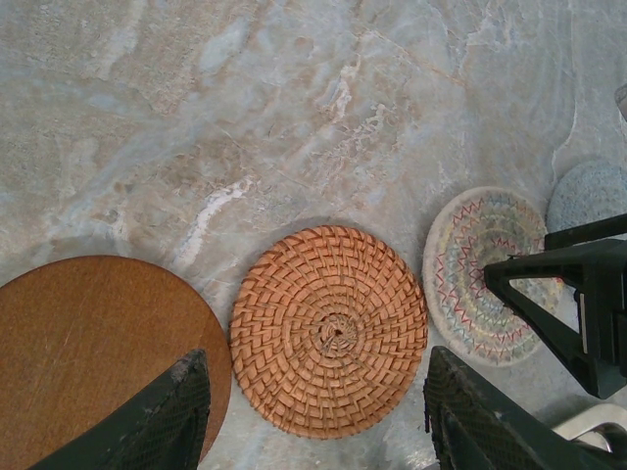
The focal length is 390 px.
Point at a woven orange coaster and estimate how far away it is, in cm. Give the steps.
Location: (330, 329)
Edge pixels: (328, 226), (328, 438)
Size in the image = 438 - 226 = 212 px
True size ≈ 10.6 cm
Distance from the camera = focal length * true size / size in the image = 390 * 10.6 / 212 = 19.5 cm
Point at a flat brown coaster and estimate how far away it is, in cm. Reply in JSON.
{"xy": [87, 352], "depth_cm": 15.6}
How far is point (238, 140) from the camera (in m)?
0.194
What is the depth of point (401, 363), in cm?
20.7
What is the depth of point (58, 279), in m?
0.154
